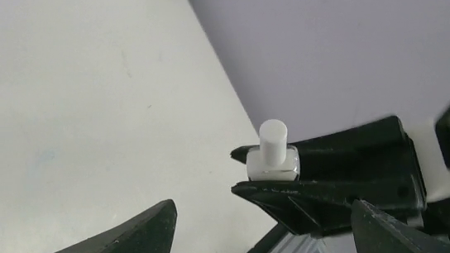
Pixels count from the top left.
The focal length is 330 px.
The image puts the small whitish polish bottle near 273,160 at a depth of 20 cm.
The breadth of the small whitish polish bottle near 273,160 is about 3 cm.
